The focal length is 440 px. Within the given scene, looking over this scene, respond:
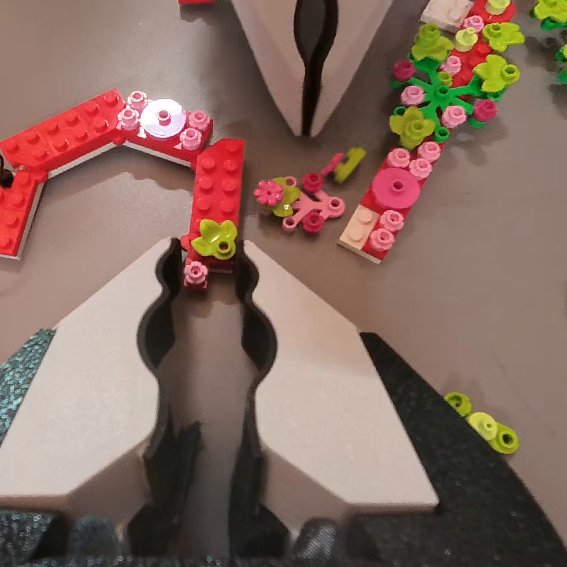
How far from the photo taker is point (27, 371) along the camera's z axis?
76 millimetres

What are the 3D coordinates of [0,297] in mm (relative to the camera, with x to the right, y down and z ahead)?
(-99, 5, 138)

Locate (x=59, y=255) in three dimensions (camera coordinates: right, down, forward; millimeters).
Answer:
(-82, -10, 147)

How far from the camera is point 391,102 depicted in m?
0.189

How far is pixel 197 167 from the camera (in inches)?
6.01

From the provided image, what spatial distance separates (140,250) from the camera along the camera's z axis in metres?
0.152

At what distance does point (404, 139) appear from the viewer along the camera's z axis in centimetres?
16.7

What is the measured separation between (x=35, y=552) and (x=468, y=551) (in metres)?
0.056

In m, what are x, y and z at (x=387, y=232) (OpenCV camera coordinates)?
(0.032, -0.017, 0.155)

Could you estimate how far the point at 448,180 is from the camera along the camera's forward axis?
0.179 m

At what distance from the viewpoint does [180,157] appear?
0.157 metres

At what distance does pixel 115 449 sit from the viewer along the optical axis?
0.215 feet

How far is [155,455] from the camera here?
68 mm
